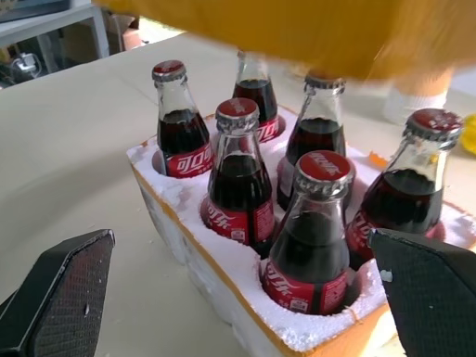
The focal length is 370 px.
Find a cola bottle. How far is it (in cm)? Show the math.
Position in the image: (402, 200)
Edge pixels: (378, 177), (440, 210)
Apparent size = √((440 - 378)² + (210 - 177)²) = 70 px
Physical size ≈ 4.5 cm
Distance = focal length · physical size / apparent size = 370 · 4.5 / 70 = 23.8 cm
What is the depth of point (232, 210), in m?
0.262
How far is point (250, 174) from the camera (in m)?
0.250
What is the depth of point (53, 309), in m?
0.062
